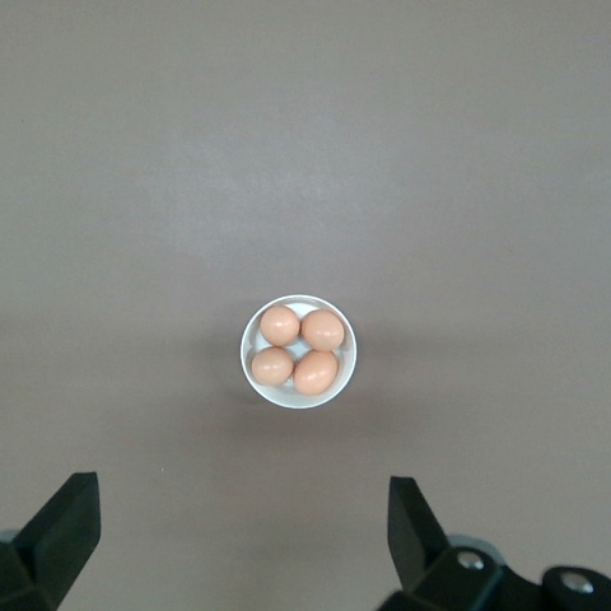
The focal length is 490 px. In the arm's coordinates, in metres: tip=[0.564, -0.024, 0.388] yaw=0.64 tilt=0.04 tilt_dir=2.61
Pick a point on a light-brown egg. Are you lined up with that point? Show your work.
Light-brown egg: at (279, 321)
Where the gripper would land: (272, 339)
Error right in the picture ≈ 0.007 m
Error up in the picture ≈ 0.020 m
Picture right, in the arm's axes = (cos(yaw), sin(yaw)) = (cos(0.64), sin(0.64)) = (0.802, 0.597)
Picture up, in the arm's axes = (-sin(yaw), cos(yaw)) = (-0.597, 0.802)
Move = error right × picture right + error up × picture up = 0.007 × (0.802, 0.597) + 0.020 × (-0.597, 0.802) = (-0.006, 0.020) m
New position = tip + move = (0.564, -0.024) + (-0.006, 0.020) = (0.558, -0.004) m
Distance to move = √((-0.006)² + 0.020²) = 0.021 m
Lined up (within 0.02 m)? 0.021 ≥ 0.02, so no
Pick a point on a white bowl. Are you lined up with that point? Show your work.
White bowl: at (284, 395)
Where the gripper would land: (272, 339)
Error right in the picture ≈ 0.012 m
Error up in the picture ≈ -0.061 m
Picture right, in the arm's axes = (cos(yaw), sin(yaw)) = (cos(0.64), sin(0.64)) = (0.802, 0.597)
Picture up, in the arm's axes = (-sin(yaw), cos(yaw)) = (-0.597, 0.802)
Move = error right × picture right + error up × picture up = 0.012 × (0.802, 0.597) + (-0.061) × (-0.597, 0.802) = (0.046, -0.042) m
New position = tip + move = (0.564, -0.024) + (0.046, -0.042) = (0.610, -0.066) m
Distance to move = √(0.046² + (-0.042)²) = 0.062 m
Lined up (within 0.02 m)? 0.062 ≥ 0.02, so no
